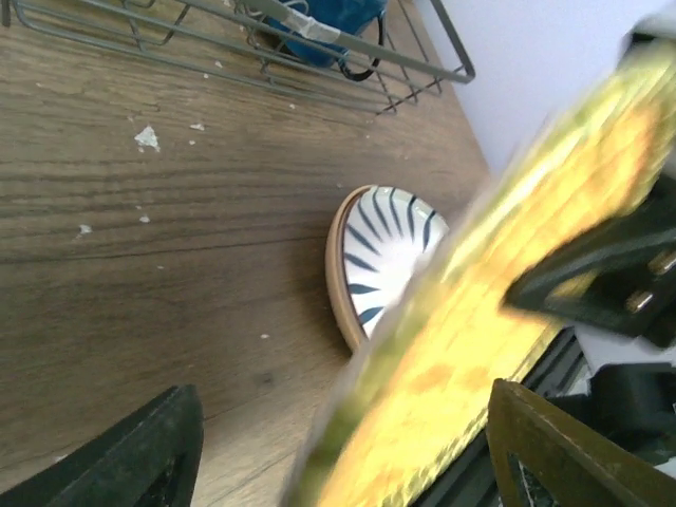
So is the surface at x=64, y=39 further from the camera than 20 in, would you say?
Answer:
no
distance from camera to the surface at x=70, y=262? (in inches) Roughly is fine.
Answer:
Maybe 8 in.
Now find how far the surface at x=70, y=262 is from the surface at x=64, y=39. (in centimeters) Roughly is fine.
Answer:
approx 14 cm
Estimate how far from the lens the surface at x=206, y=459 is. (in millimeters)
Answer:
I'd estimate 216 mm.
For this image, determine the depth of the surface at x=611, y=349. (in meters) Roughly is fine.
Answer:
About 0.70 m from the camera.
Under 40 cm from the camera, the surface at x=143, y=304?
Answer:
yes
